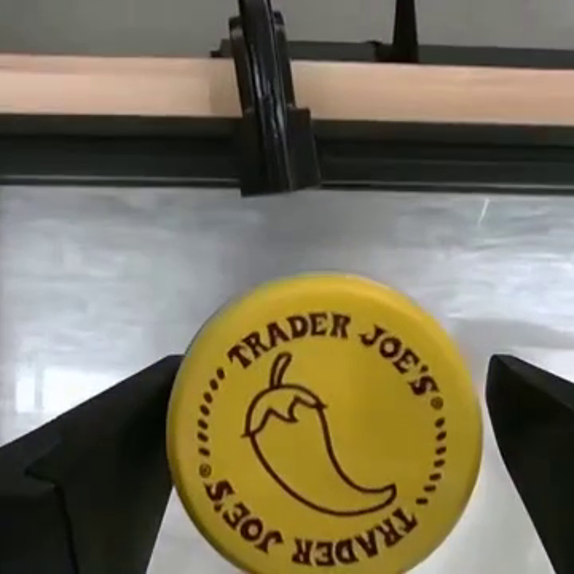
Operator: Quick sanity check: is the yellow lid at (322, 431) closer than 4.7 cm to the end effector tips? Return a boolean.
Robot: True
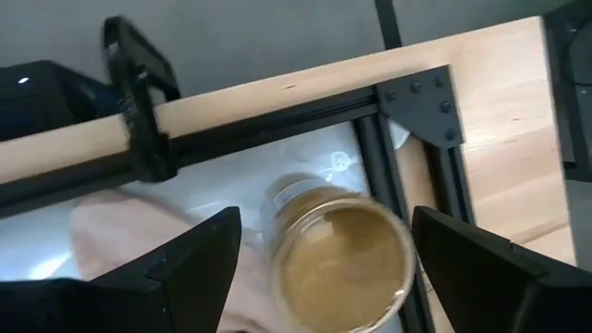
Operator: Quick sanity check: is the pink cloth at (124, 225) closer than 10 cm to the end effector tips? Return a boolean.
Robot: False
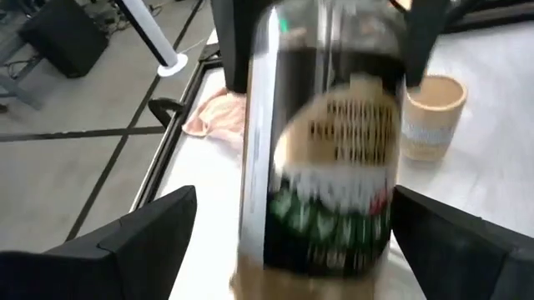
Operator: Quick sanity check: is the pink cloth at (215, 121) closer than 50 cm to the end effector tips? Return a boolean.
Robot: True
